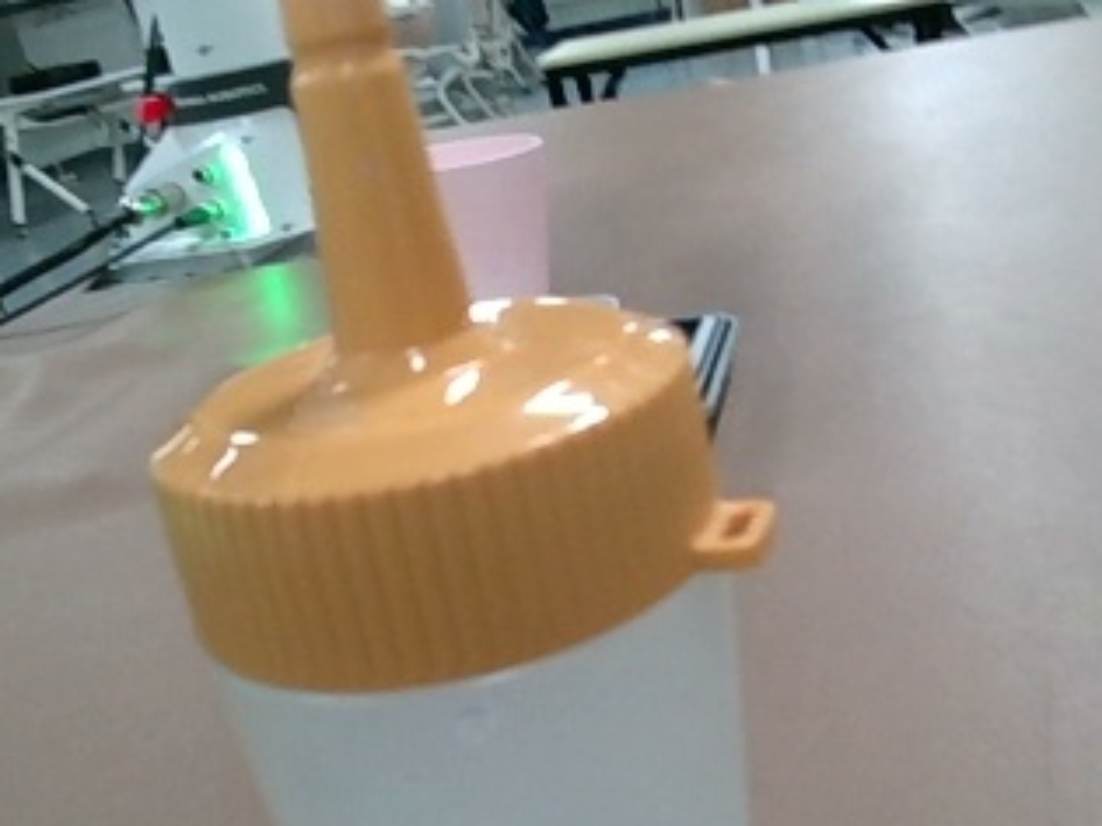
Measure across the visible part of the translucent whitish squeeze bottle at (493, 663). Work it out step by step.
Real size ≈ 4.8 cm
Opposite edges: (244, 734), (729, 596)
Size in pixels = √((729 − 244)² + (734 − 596)²) = 504 px
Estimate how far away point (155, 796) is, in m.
0.375
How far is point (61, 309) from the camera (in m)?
1.074
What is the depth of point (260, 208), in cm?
116.8
